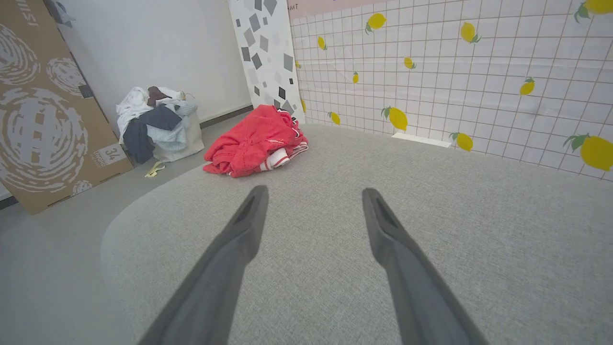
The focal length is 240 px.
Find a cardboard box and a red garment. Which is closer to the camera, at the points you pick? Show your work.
Cardboard box: at (62, 155), depth ≈ 127.4 cm
Red garment: at (266, 132), depth ≈ 40.7 cm
Depths: 40.7 < 127.4
Closer to the camera: red garment
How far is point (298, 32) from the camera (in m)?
1.131
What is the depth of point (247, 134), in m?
0.427
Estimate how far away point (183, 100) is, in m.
1.384
